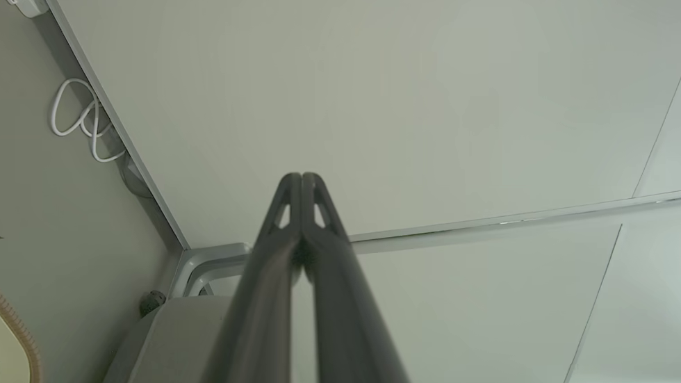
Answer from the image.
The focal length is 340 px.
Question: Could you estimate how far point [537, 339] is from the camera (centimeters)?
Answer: 121.4 centimeters

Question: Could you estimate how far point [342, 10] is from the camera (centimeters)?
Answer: 58.6 centimeters

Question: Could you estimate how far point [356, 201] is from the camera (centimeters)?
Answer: 84.6 centimeters

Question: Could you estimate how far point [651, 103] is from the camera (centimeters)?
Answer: 73.0 centimeters

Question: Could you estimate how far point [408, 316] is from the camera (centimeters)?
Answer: 112.2 centimeters

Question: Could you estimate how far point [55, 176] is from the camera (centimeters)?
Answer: 58.9 centimeters

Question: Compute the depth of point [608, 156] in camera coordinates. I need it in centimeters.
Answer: 80.6 centimeters

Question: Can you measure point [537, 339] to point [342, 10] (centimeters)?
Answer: 121.5 centimeters

